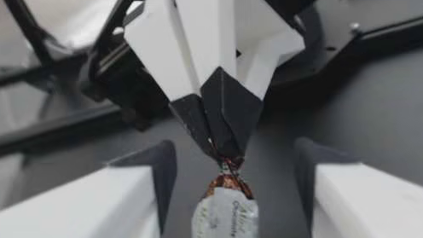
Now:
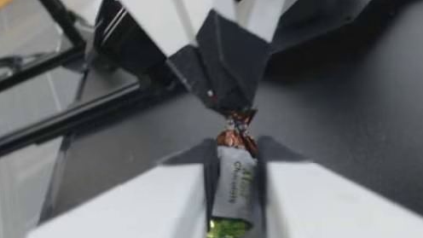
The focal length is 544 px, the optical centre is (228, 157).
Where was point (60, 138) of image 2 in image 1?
[19, 155]
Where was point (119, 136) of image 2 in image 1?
[81, 158]
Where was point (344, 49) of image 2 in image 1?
[306, 99]
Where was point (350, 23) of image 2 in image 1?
[313, 75]
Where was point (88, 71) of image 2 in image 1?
[53, 89]
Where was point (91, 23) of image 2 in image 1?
[62, 43]
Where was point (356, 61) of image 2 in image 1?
[316, 111]
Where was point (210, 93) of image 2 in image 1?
[209, 140]
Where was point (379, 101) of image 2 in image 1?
[336, 151]
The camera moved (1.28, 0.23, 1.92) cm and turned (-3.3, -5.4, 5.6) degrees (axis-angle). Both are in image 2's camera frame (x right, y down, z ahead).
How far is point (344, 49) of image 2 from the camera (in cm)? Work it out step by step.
Same point in image 1: (306, 99)
Lens distortion: small
With the camera's turn undone = (306, 99) rotated by (3.3, 5.4, -5.6) degrees = (352, 56)
Parallax in x = 352 - 344 = 8 px, too small to triangulate
Depth ≈ 54.7 cm
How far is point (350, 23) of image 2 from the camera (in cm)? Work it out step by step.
Same point in image 1: (313, 75)
Lens distortion: small
With the camera's turn undone = (313, 75) rotated by (3.3, 5.4, -5.6) degrees = (357, 30)
Parallax in x = 357 - 350 = 7 px, too small to triangulate
Depth ≈ 55.1 cm
